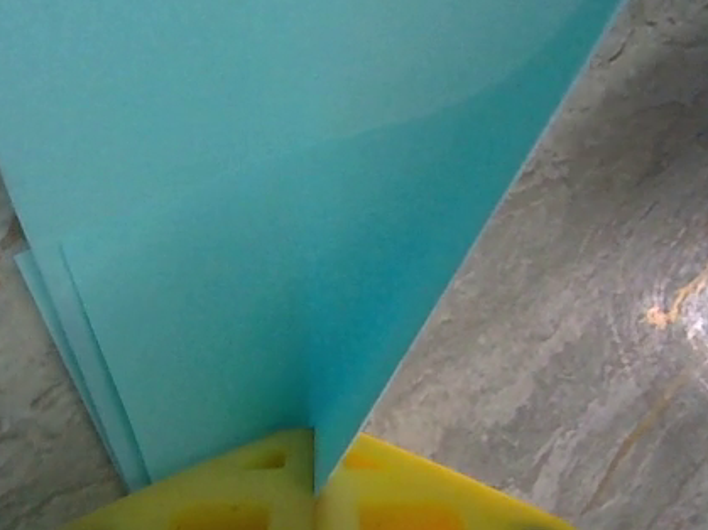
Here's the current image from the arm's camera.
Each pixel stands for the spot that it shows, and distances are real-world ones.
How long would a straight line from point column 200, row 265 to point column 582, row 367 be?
About 8.2 cm apart.
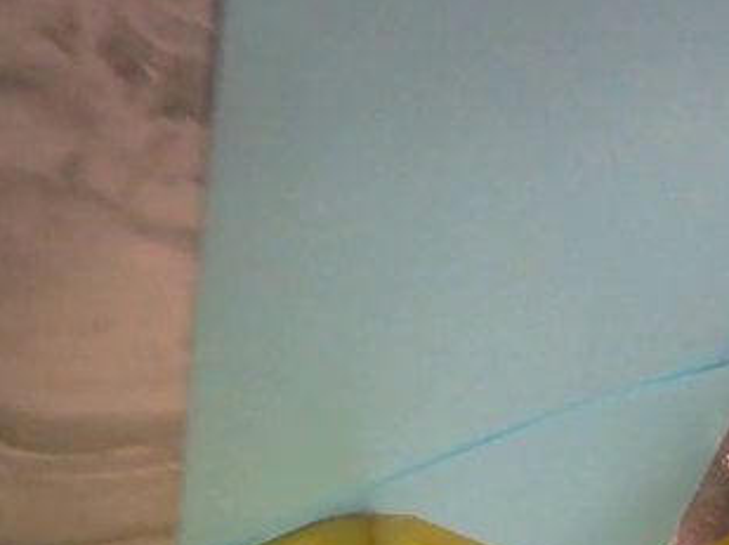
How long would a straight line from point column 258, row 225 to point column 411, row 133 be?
About 1.6 cm apart.
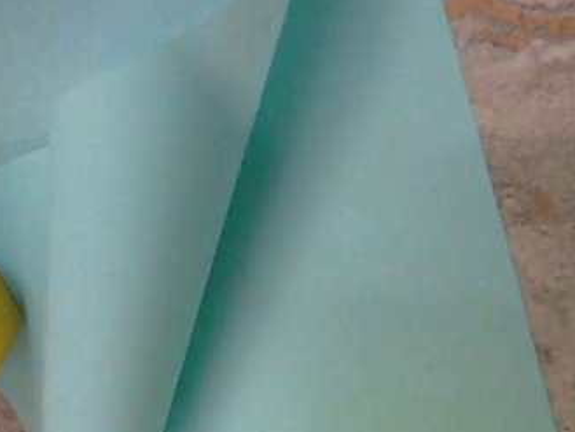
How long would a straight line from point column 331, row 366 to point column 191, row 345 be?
About 2.2 cm apart.
